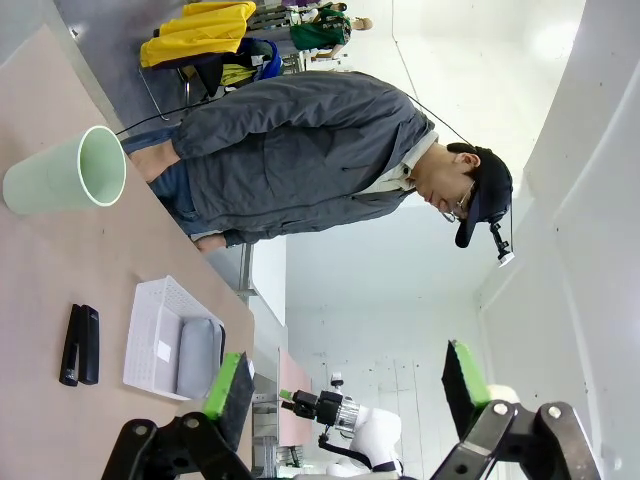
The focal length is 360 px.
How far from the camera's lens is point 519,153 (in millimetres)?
3055

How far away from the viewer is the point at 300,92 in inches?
29.30

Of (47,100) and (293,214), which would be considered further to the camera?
(293,214)

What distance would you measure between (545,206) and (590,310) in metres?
0.79

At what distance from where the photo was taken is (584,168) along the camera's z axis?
5.352ft

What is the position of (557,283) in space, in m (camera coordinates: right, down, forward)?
(1.544, 0.243, 2.007)

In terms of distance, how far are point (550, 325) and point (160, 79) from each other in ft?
10.26

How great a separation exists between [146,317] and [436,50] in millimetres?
4272

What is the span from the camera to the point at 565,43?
9.614 feet

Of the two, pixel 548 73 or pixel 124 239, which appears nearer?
pixel 124 239

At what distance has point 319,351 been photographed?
354.6cm

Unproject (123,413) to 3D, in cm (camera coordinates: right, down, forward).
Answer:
(-34.3, 29.1, 52.0)

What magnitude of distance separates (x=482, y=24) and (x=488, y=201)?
154.82 inches

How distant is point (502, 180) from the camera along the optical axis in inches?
30.38

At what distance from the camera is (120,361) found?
54.5 cm

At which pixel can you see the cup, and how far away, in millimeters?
(65, 174), 297 millimeters

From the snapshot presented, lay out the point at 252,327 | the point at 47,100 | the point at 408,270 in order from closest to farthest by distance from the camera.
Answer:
the point at 47,100 → the point at 252,327 → the point at 408,270

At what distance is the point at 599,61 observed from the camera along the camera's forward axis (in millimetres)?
1289
